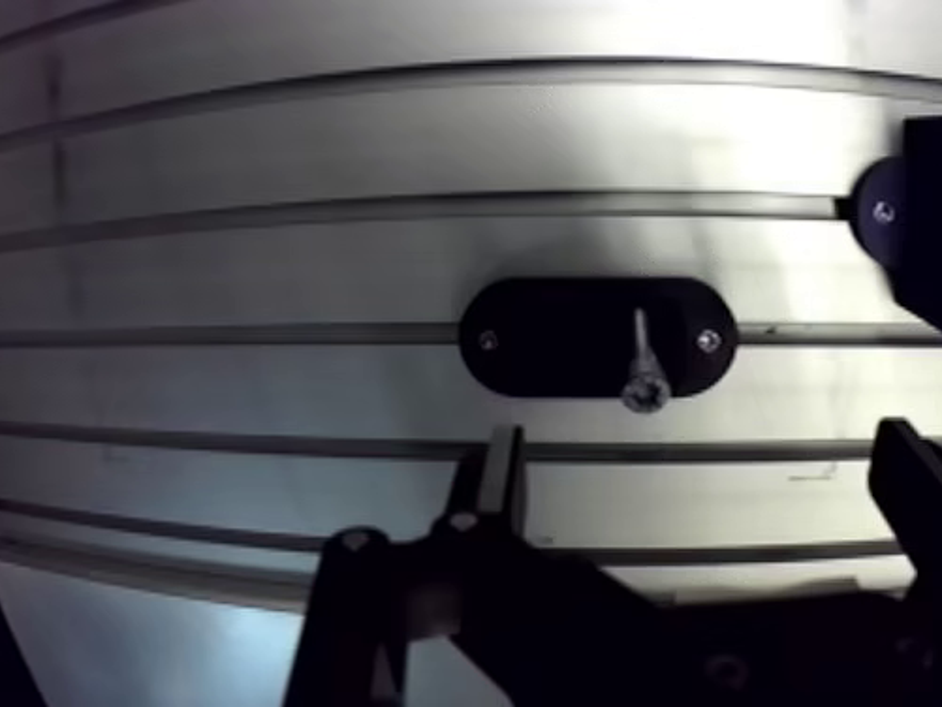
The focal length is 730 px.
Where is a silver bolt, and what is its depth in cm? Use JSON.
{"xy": [642, 363], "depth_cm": 23.3}
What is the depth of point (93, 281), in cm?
27.8
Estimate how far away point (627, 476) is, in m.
0.294
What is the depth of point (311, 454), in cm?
30.0
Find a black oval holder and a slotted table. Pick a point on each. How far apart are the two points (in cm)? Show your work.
Black oval holder: at (533, 339), depth: about 25.7 cm
Slotted table: at (252, 168), depth: about 26.2 cm
Offset in the image plane: about 13.4 cm
Depth offset = 26.2 - 25.7 = 0.5 cm
Distance = sqrt(offset in the image plane^2 + depth offset^2) = sqrt(13.4^2 + 0.5^2) = 13.4 cm
